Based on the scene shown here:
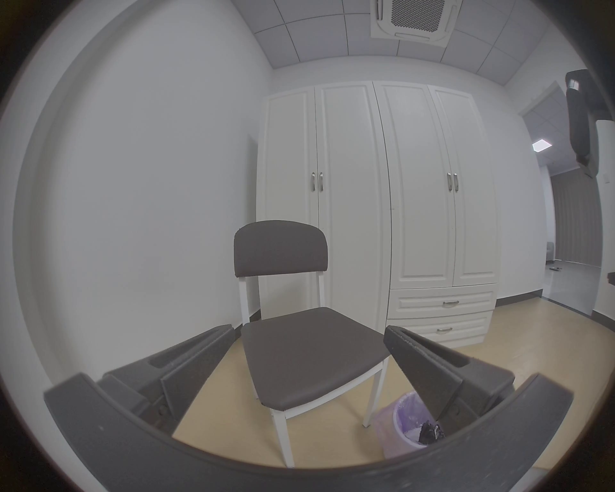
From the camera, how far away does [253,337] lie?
0.454 m

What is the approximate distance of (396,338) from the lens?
0.247 ft

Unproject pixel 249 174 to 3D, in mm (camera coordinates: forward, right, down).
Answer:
(1282, -491, -610)

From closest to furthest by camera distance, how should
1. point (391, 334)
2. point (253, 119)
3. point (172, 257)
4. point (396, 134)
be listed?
point (391, 334) → point (172, 257) → point (396, 134) → point (253, 119)

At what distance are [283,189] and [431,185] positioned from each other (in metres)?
0.864

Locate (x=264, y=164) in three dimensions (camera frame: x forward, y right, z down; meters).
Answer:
(0.978, -0.274, -0.529)

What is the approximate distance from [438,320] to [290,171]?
4.191ft

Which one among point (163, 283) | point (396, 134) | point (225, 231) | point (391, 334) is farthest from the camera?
point (225, 231)

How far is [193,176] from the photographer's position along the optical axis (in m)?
0.754

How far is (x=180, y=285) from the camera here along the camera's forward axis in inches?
27.11

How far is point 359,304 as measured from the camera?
2.956ft

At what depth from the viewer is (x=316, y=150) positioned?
89.8 cm

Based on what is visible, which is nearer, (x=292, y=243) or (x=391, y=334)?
(x=391, y=334)

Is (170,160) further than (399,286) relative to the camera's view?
No

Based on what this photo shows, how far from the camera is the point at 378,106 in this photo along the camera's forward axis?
78.7cm

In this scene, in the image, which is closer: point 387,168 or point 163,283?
point 163,283

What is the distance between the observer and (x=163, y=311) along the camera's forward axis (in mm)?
572

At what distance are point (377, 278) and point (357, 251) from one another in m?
0.188

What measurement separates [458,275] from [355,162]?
2.944 feet

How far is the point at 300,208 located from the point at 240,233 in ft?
1.536

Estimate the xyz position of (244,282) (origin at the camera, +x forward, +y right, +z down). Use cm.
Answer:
(56.9, -22.7, 12.7)

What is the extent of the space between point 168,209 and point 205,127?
1.878ft

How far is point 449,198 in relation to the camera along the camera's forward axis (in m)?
0.742
